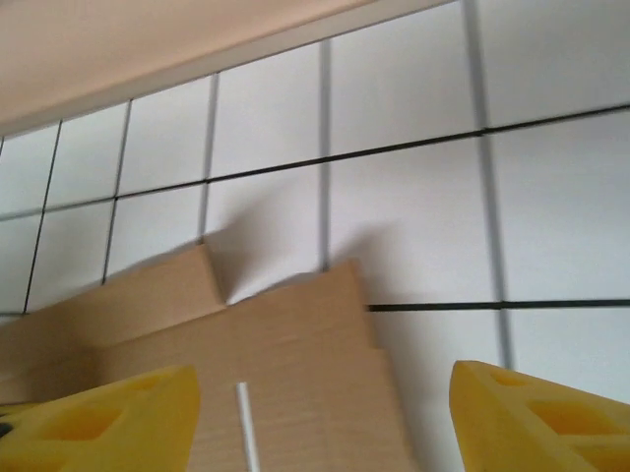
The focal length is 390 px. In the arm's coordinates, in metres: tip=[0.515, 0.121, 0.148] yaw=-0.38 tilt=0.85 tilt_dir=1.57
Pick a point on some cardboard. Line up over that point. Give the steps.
Cardboard: at (298, 341)
Going straight down, the gripper lands at: (419, 372)
Error right in the image ≈ -0.071 m
Error up in the image ≈ 0.019 m
Image right, in the arm's axes = (cos(yaw), sin(yaw)) = (cos(-0.38), sin(-0.38)) = (0.929, -0.371)
Image up, in the arm's axes = (-sin(yaw), cos(yaw)) = (0.371, 0.929)
Move = error right · image right + error up · image up = -0.071 · (0.929, -0.371) + 0.019 · (0.371, 0.929) = (-0.059, 0.044) m
New position = tip + move = (0.515, 0.121) + (-0.059, 0.044) = (0.456, 0.165) m
Length of the move = √((-0.059)² + 0.044²) = 0.074 m
Lined up already (within 0.02 m)? 0.074 ≥ 0.02, so no
